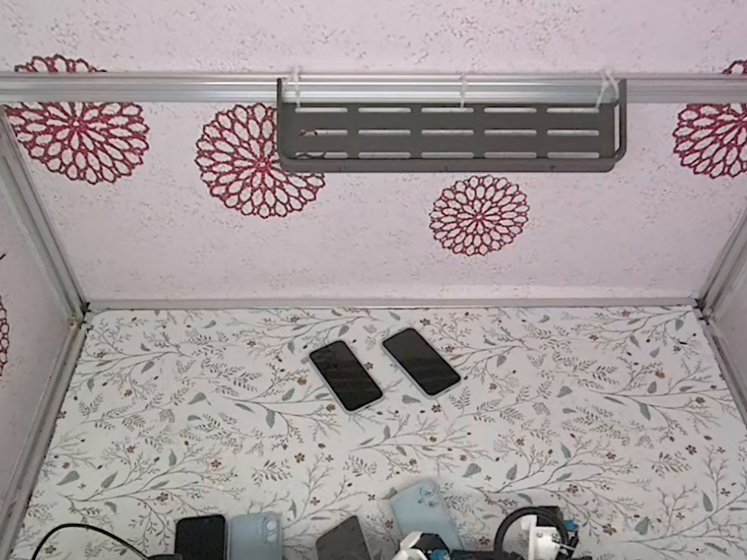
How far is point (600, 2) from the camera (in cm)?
87.4
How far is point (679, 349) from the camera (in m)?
1.176
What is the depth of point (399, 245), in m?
1.196
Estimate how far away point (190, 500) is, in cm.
98.6
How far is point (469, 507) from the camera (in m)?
0.981
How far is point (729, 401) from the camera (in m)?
1.104
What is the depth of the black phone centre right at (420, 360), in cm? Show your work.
Real size: about 14.3 cm
Edges: (393, 332), (448, 388)
Apparent size = sqrt((448 - 393)^2 + (388 - 332)^2) = 78 px
Focal length: about 670 px
Depth = focal length * real size / apparent size = 670 * 14.3 / 78 = 122.8 cm
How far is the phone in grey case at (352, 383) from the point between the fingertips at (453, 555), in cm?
36.3
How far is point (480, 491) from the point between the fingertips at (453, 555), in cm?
16.0
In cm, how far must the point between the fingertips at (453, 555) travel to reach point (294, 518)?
24.1
